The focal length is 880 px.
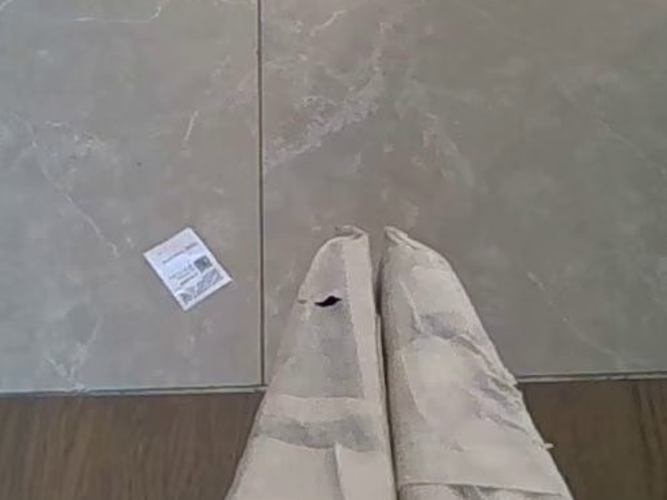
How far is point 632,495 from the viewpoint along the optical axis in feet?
2.375

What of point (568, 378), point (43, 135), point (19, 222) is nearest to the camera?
point (568, 378)

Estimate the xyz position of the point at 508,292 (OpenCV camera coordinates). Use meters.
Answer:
(0.159, 0.041, 0.817)

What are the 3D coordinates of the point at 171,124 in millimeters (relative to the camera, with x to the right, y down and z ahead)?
(-171, -129, 907)

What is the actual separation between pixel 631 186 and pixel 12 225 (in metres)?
0.608

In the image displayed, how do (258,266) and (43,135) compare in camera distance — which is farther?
(43,135)

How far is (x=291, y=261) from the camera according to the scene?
2.688 feet

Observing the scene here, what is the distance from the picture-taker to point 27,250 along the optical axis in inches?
32.35

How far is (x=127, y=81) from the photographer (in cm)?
93.5

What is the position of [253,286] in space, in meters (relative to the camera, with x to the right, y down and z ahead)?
(-0.077, 0.036, 0.811)

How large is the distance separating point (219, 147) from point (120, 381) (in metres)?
0.269

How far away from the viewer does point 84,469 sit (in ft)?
2.337

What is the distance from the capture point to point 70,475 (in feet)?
2.326

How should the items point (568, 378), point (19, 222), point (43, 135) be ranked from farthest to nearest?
point (43, 135) > point (19, 222) > point (568, 378)

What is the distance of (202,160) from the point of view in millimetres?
885

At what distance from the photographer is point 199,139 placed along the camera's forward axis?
89.9 cm

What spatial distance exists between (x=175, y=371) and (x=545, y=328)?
335 millimetres

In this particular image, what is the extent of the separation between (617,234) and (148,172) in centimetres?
46.3

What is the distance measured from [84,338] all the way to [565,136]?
519 millimetres

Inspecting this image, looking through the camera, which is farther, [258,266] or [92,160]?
[92,160]

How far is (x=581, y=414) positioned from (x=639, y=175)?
267 mm

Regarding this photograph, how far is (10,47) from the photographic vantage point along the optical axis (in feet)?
3.134
